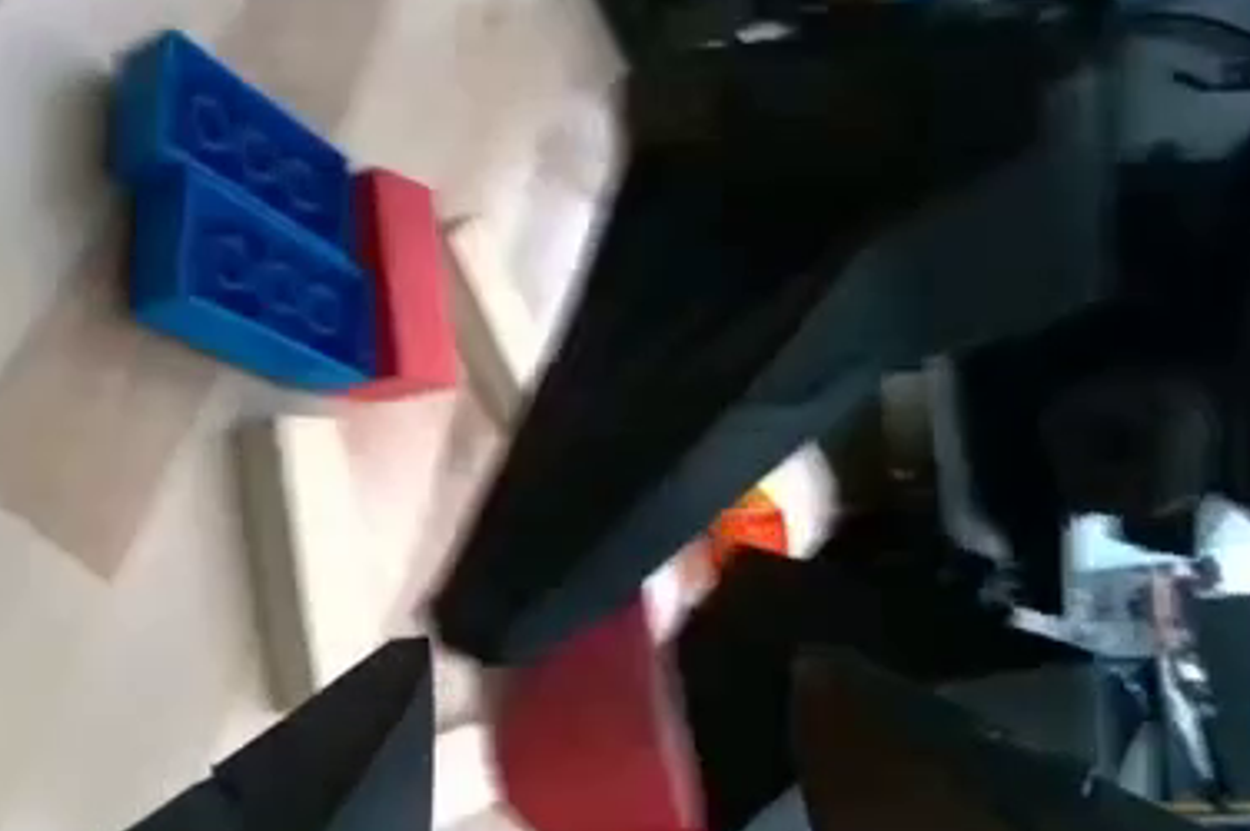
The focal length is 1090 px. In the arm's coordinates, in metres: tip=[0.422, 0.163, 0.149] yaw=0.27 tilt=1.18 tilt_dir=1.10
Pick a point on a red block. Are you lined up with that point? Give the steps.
Red block: pixel (593, 732)
Going straight down, the gripper lands at: (617, 687)
Offset right in the image ≈ 0.002 m
Offset up in the image ≈ -0.004 m
Image right, in the arm's axes = (cos(yaw), sin(yaw)) = (cos(0.27), sin(0.27)) = (0.964, 0.267)
Image up, in the arm's axes = (-sin(yaw), cos(yaw)) = (-0.267, 0.964)
Move = offset right × image right + offset up × image up = 0.002 × (0.964, 0.267) + (-0.004) × (-0.267, 0.964) = (0.003, -0.003) m
New position = tip + move = (0.422, 0.163) + (0.003, -0.003) = (0.425, 0.160) m
Length of the move = √(0.003² + (-0.003)²) = 0.004 m
Lined up (within 0.02 m)? 0.004 < 0.02, so yes
